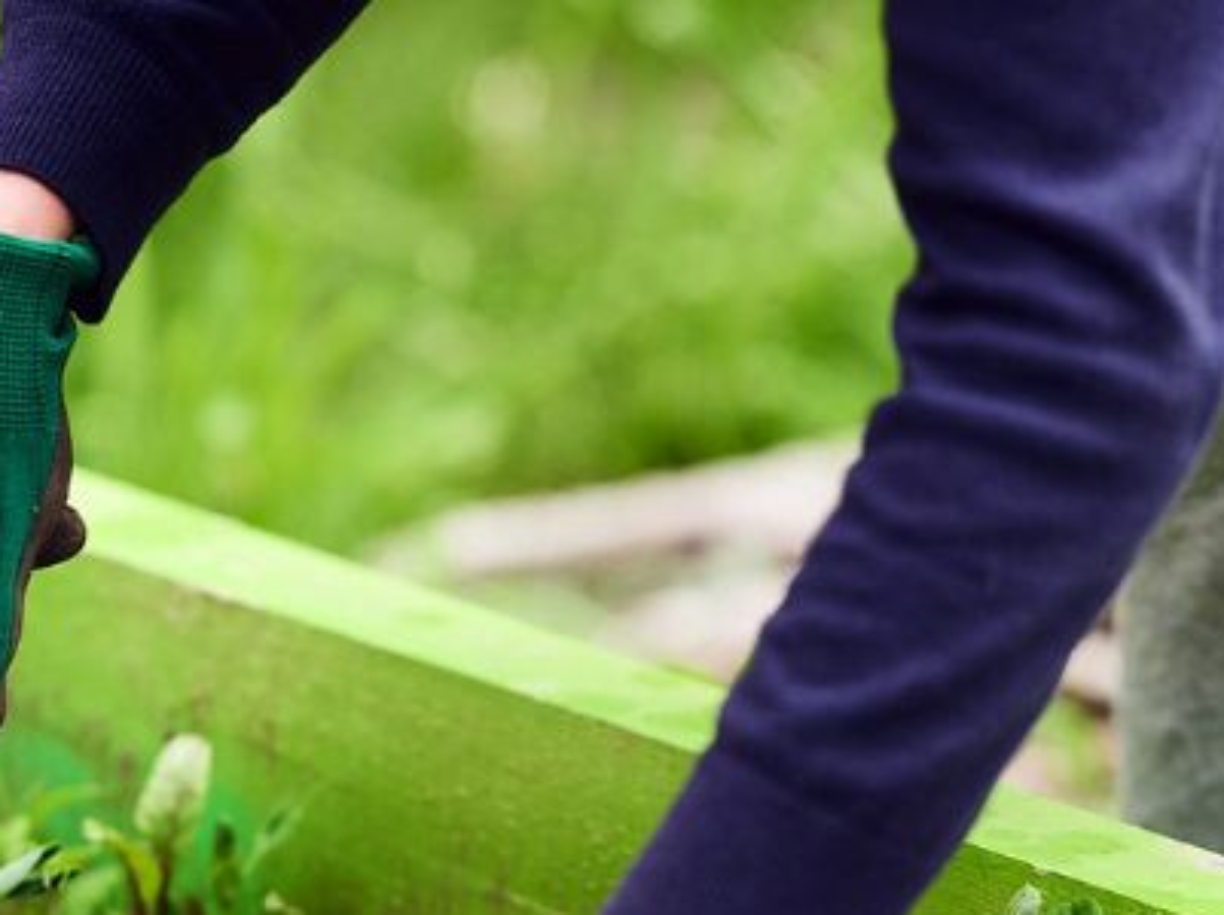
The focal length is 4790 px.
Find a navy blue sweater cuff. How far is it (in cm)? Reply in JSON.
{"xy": [770, 895], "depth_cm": 123.5}
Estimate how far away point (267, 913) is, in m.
1.63
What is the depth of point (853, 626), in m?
1.23
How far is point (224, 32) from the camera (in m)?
1.46
